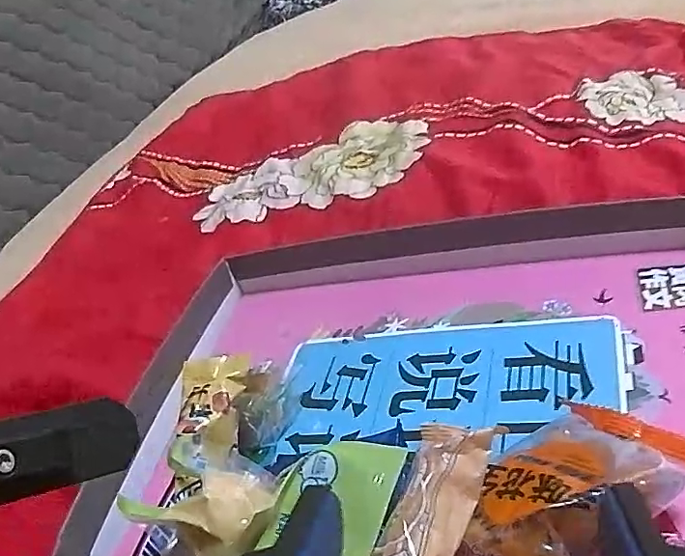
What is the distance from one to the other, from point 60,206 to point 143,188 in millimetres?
207

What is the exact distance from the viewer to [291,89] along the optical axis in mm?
653

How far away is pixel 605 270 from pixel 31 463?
0.26 m

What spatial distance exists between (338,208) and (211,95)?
16.97 inches

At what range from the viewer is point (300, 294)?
0.36m

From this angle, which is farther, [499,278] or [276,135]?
[276,135]

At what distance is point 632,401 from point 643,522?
0.14 metres

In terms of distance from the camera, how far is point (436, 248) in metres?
0.32

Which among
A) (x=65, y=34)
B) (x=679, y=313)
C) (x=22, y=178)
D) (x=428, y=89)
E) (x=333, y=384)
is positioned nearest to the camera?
(x=679, y=313)

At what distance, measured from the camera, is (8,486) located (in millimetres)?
115

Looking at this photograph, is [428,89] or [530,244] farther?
[428,89]

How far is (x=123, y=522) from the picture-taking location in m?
0.26

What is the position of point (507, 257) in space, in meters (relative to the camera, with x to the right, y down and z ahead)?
(0.087, -0.012, 0.307)

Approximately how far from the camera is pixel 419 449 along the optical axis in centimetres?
18.2

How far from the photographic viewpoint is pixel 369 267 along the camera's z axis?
0.34m

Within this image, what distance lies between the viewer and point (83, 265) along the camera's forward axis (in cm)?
50.1

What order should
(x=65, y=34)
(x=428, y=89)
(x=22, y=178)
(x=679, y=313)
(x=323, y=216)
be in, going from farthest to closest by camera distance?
1. (x=65, y=34)
2. (x=22, y=178)
3. (x=428, y=89)
4. (x=323, y=216)
5. (x=679, y=313)

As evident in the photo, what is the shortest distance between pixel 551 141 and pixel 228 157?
317 millimetres

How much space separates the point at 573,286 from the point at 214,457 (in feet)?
0.61

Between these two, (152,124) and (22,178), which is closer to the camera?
(22,178)

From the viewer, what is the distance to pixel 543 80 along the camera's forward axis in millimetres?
471

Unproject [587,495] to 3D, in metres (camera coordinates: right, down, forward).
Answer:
(0.069, 0.063, 0.151)

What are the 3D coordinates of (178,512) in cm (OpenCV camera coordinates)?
(-5.9, 7.7, 18.8)
